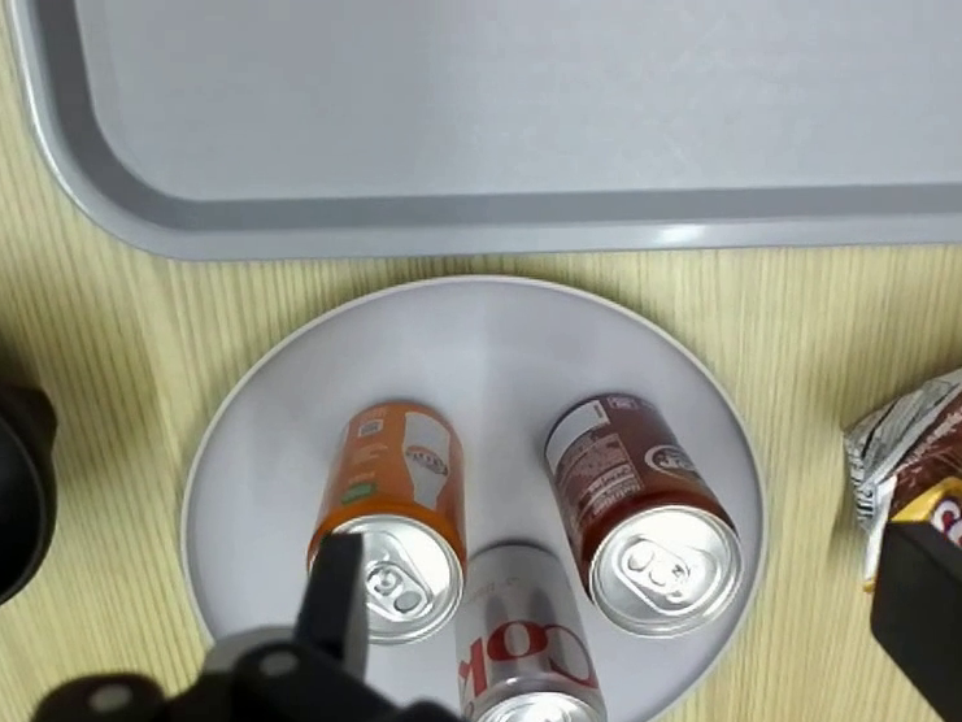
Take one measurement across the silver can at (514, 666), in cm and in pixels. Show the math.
Physical span ≈ 5.4 cm
Edge pixels: (456, 682), (587, 648)
Span in the image = sqrt((587 - 456)^2 + (682 - 648)^2) = 135 px
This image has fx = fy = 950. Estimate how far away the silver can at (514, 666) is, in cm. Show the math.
Depth = focal length * physical span / span in the image = 950 * 5.4 / 135 = 38.0 cm
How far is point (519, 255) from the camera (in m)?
0.385
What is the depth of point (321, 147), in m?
0.363
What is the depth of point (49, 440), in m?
0.404
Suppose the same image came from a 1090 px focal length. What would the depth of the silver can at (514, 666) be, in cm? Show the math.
Depth = focal length * physical span / span in the image = 1090 * 5.4 / 135 = 43.6 cm
